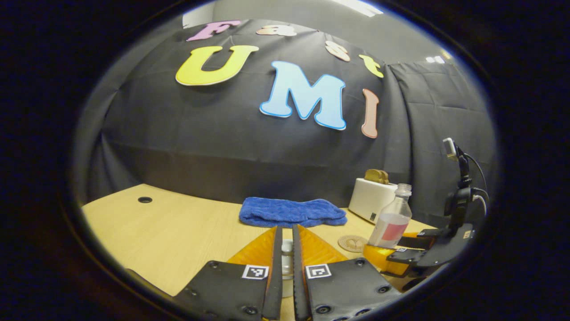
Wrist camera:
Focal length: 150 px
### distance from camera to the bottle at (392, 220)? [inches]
6.2 inches

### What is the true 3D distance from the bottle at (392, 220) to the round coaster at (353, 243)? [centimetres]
17.3 centimetres

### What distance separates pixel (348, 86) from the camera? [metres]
0.573 metres

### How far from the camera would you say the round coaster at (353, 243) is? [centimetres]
27.4 centimetres

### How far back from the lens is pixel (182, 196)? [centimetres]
42.4 centimetres

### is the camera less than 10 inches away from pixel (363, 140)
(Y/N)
N

